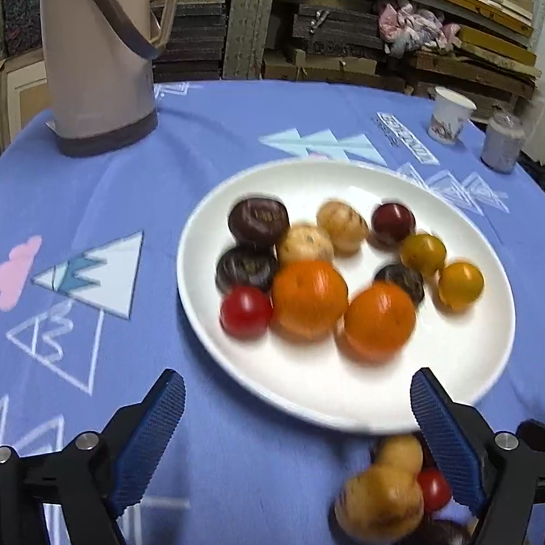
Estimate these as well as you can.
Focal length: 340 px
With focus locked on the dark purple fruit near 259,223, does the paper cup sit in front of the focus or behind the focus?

Behind the focus

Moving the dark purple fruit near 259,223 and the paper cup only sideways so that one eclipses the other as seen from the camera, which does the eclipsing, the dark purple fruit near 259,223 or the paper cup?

The dark purple fruit

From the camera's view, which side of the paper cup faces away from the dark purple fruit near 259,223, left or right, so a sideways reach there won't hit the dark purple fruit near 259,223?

Right

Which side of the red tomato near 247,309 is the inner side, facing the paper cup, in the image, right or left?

Right

